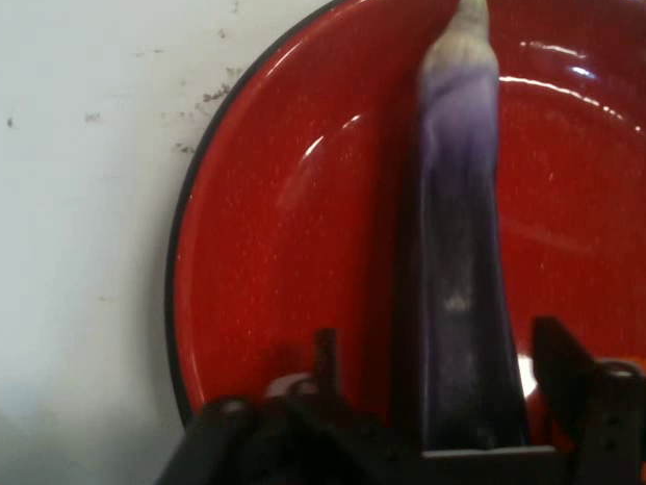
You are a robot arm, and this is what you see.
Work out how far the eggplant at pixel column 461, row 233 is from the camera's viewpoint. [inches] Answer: 8.0 inches
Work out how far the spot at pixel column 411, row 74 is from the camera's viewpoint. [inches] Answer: 9.9 inches
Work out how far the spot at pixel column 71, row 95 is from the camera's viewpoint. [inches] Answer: 9.7 inches
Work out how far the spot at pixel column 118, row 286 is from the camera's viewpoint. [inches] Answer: 8.9 inches
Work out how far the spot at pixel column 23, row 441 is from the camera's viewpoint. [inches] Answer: 8.2 inches
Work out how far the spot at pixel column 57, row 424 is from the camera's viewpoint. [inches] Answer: 8.3 inches
